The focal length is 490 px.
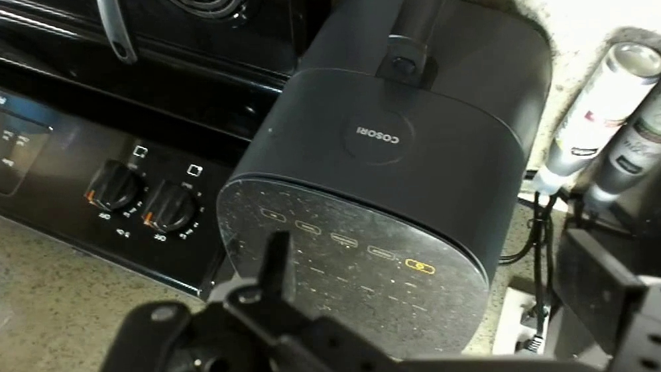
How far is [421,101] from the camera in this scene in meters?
0.413

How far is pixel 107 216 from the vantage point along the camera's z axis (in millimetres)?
538

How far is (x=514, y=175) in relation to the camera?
421mm

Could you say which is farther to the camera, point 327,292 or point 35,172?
point 35,172

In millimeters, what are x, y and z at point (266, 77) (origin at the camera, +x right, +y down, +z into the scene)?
(-84, -142, 642)

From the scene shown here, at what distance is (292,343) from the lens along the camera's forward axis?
0.090 m

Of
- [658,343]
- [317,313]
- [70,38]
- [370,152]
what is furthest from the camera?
[70,38]

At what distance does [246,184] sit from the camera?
390 millimetres

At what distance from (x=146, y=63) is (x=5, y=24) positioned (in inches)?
10.72

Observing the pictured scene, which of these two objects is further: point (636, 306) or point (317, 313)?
point (317, 313)

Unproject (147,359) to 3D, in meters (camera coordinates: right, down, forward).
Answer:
(-0.035, 0.033, 0.092)

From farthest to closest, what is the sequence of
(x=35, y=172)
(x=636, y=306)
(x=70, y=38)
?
(x=70, y=38) → (x=35, y=172) → (x=636, y=306)

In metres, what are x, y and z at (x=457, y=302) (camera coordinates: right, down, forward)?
(0.104, 0.095, 0.394)

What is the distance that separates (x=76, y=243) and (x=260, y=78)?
297mm

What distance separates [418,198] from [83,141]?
0.429 meters

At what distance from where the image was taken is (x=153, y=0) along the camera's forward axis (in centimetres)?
61.9

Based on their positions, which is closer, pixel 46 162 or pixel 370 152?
pixel 370 152

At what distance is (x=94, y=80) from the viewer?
0.715 m

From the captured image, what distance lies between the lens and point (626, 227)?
1.797 ft

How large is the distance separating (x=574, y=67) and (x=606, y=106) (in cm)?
6.3

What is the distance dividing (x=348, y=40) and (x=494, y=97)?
5.87 inches

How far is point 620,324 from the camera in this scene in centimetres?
12.4

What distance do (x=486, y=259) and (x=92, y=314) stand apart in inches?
18.92
